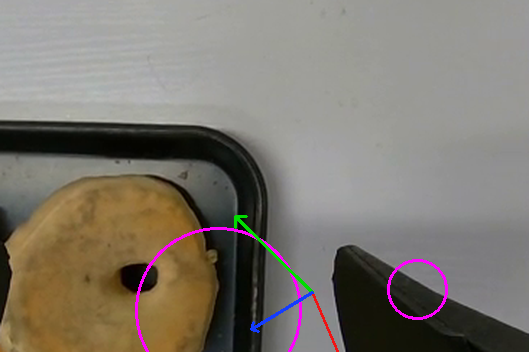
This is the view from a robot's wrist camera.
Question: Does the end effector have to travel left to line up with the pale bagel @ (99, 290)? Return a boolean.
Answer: True

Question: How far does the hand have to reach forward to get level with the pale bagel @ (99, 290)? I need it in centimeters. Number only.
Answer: 5.3

